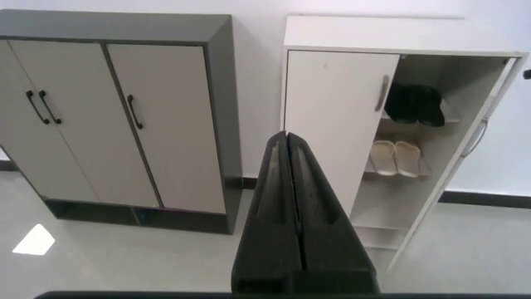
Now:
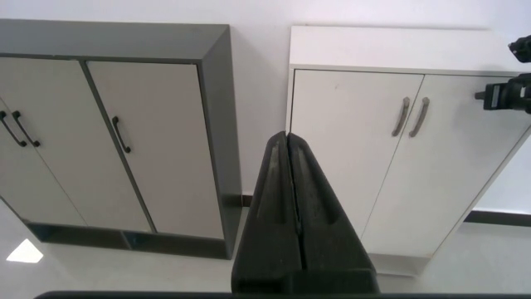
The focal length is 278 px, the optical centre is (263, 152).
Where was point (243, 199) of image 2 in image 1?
[244, 181]
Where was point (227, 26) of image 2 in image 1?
[229, 16]
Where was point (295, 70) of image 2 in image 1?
[289, 51]
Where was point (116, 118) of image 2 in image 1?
[131, 96]
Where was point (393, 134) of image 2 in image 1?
[376, 110]
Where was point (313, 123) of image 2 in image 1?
[305, 100]
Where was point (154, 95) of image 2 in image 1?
[165, 74]
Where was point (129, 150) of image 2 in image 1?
[141, 127]
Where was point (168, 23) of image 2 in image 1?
[177, 14]
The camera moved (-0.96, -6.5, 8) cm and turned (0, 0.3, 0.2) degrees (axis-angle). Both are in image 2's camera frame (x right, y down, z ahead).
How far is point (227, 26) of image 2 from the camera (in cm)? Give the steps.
In image 1: (229, 16)
Lens distortion: small
With the camera's turn undone = (229, 16) rotated by (0, -0.3, -0.2) degrees = (227, 16)
Parallax in y = 16 - 26 = -10 px
Pixels from centre = 16 - 152 = -136 px
Depth = (focal length * move down - pixels from centre * move ahead) / parallax = (278 * (-6.5) - (-136) * 8) / (-10) = (-1807 - (-1088)) / (-10) = -719 / (-10) = 71.9 cm
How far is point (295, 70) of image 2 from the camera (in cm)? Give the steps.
In image 1: (289, 51)
Lens distortion: small
With the camera's turn undone = (289, 51) rotated by (0, -0.3, -0.2) degrees = (287, 51)
Parallax in y = 51 - 70 = -19 px
Pixels from centre = 51 - 152 = -101 px
Depth = (focal length * move down - pixels from centre * move ahead) / parallax = (278 * (-6.5) - (-101) * 8) / (-19) = (-1807 - (-808)) / (-19) = -999 / (-19) = 52.6 cm
